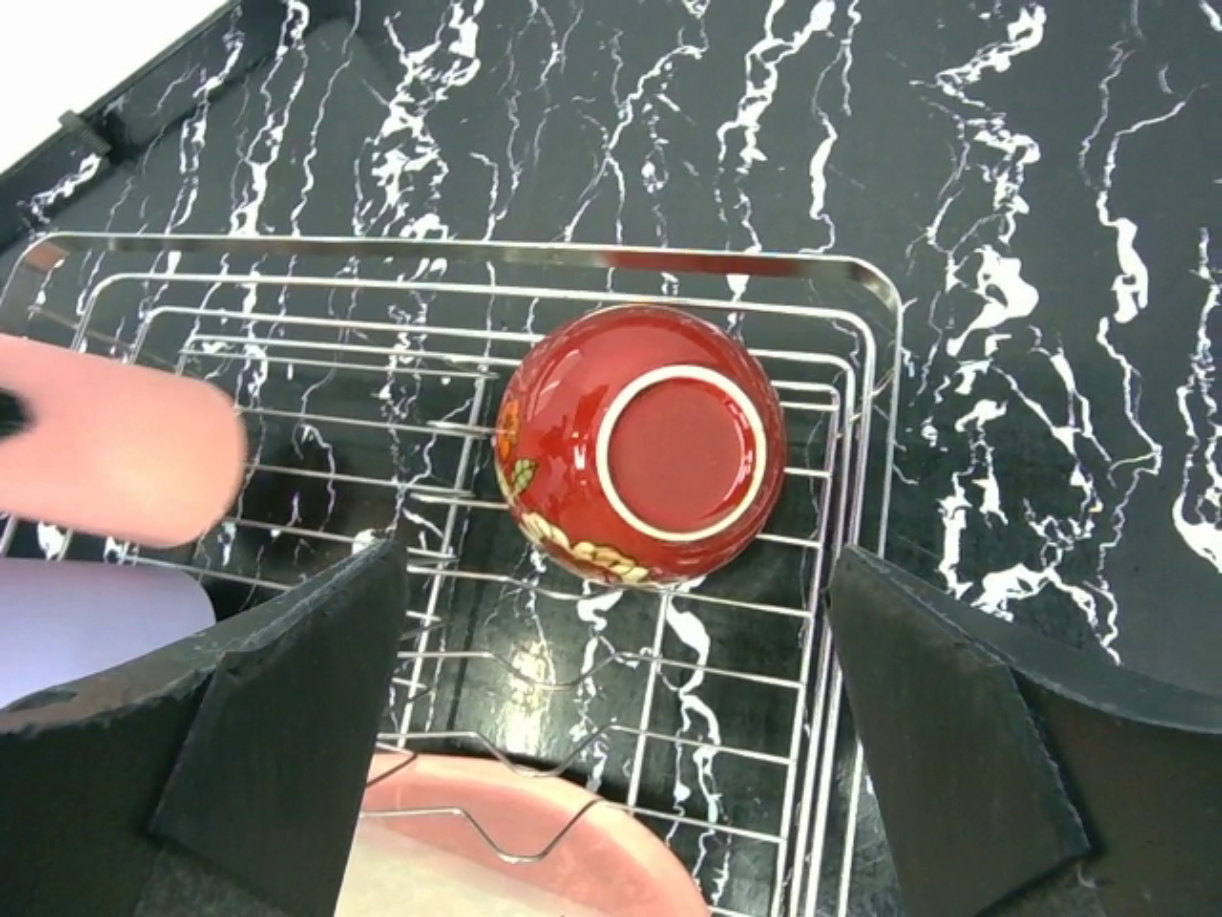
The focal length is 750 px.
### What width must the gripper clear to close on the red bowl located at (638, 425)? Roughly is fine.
11 cm.

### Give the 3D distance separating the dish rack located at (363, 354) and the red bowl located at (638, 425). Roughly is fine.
24 cm.

